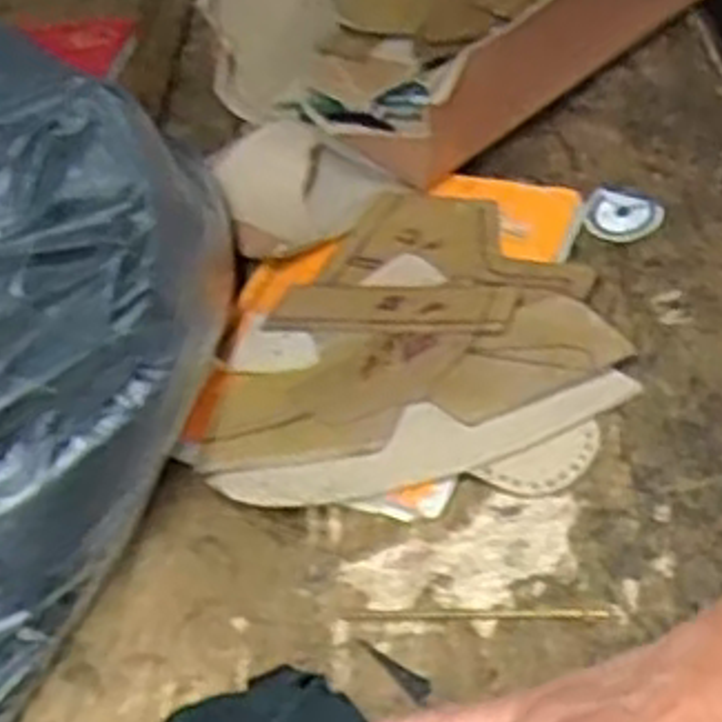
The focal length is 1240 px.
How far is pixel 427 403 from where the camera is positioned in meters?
0.544

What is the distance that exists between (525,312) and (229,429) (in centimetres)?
14.3

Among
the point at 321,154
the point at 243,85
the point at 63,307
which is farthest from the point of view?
the point at 243,85

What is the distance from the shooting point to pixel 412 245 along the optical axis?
61.7 centimetres

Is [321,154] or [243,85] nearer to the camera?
[321,154]

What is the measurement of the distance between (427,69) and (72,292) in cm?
30.7

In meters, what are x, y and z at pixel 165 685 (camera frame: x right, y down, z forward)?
(-0.075, 0.126, 0.499)

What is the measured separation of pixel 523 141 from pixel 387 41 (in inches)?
4.34

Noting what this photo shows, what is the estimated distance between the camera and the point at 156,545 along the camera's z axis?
0.551 metres

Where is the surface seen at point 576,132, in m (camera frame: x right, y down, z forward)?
(0.119, -0.126, 0.673)

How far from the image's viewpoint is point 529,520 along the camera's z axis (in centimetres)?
51.1

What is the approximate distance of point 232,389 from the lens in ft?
1.886

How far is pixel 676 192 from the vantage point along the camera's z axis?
62.6 cm

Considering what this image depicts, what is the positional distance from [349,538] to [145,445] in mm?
94

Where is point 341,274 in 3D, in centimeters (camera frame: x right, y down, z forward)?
(-0.9, -4.2, 60.8)

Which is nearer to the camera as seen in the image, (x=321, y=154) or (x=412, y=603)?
(x=412, y=603)

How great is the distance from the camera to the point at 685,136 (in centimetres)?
65.0

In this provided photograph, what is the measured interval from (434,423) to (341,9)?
0.308 m

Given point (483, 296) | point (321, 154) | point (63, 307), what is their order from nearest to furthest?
point (63, 307), point (483, 296), point (321, 154)

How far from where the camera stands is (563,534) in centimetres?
50.3

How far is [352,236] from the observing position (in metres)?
0.631

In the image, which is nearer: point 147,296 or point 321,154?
point 147,296

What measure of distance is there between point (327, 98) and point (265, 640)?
0.331 meters
